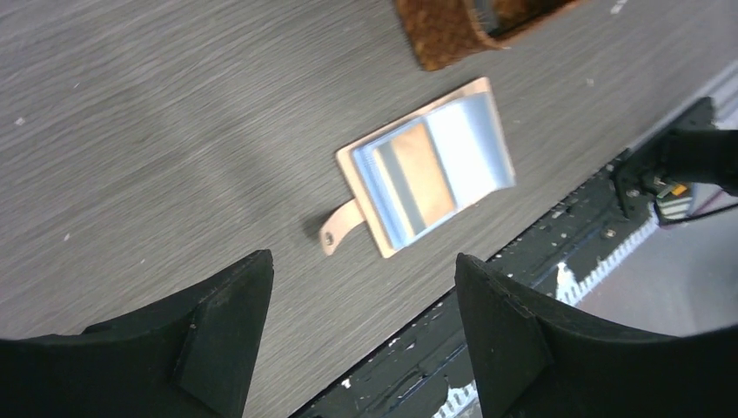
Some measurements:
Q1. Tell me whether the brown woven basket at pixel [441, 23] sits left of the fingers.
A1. No

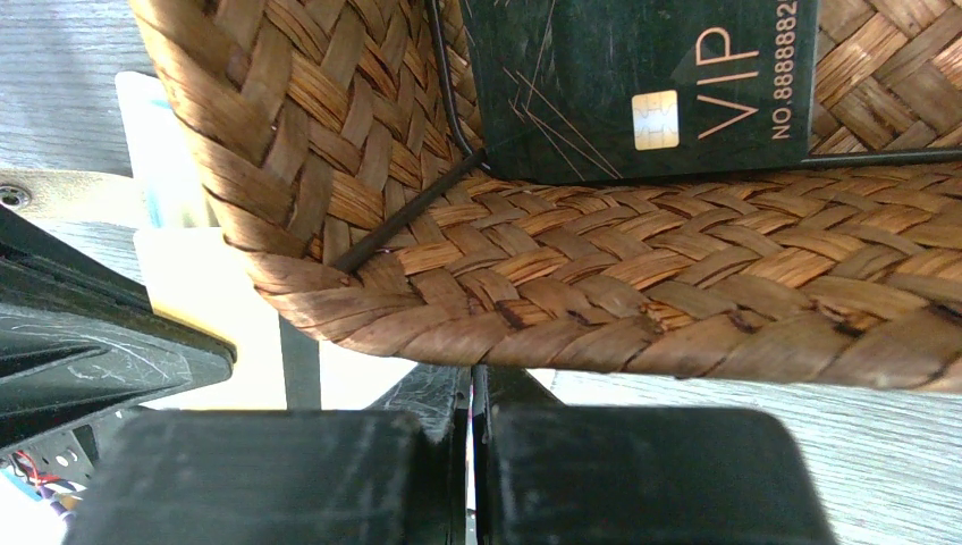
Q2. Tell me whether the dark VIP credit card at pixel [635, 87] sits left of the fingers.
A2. No

